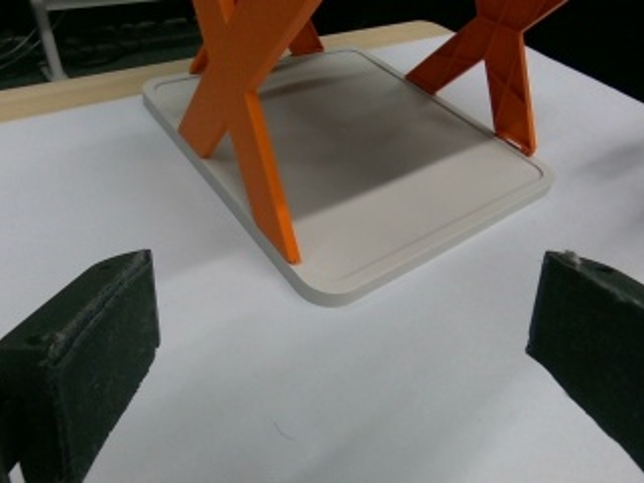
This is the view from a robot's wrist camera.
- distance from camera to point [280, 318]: 22.9 centimeters
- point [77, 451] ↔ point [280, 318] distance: 17.2 centimeters
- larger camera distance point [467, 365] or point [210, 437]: point [467, 365]
